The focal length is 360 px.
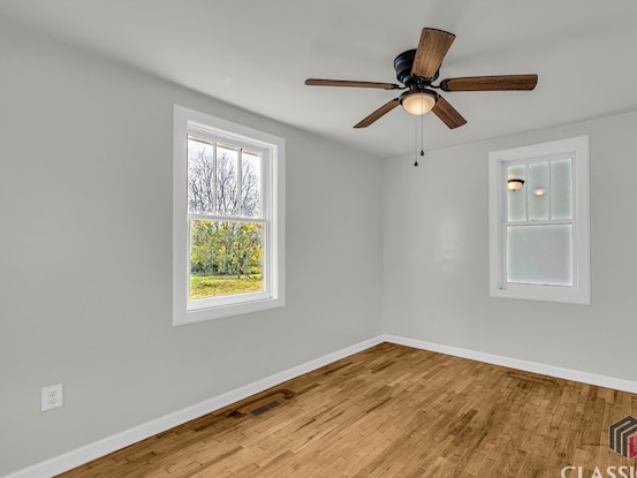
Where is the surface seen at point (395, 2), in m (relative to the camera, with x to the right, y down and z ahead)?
(0.38, -1.17, 1.75)

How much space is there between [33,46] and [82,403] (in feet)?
6.91

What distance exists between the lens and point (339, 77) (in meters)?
2.54

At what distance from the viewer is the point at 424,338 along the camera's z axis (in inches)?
175

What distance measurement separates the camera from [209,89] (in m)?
2.75

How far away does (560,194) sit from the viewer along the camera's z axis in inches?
139

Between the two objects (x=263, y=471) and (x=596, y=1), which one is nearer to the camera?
(x=596, y=1)

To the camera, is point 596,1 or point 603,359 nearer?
point 596,1

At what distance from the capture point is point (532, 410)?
2758 millimetres

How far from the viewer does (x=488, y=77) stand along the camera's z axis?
187cm

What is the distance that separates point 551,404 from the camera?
2.85 meters

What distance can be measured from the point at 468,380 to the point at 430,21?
10.1 ft

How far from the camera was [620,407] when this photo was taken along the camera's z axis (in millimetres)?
2786

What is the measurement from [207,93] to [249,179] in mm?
811

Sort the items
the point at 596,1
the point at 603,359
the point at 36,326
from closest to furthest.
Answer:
the point at 596,1 → the point at 36,326 → the point at 603,359

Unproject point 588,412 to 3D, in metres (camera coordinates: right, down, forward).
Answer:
(2.13, 1.37, 2.70)

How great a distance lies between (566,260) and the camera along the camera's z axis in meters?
3.50

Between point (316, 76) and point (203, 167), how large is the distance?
1193 millimetres

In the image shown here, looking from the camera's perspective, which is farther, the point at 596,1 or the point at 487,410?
the point at 487,410

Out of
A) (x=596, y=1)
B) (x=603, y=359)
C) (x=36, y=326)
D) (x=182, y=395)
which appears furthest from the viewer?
(x=603, y=359)

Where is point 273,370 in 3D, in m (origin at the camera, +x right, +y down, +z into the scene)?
(-0.42, 1.25, 3.39)

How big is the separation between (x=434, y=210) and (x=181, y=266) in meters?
3.03

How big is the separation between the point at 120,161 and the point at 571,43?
2908mm
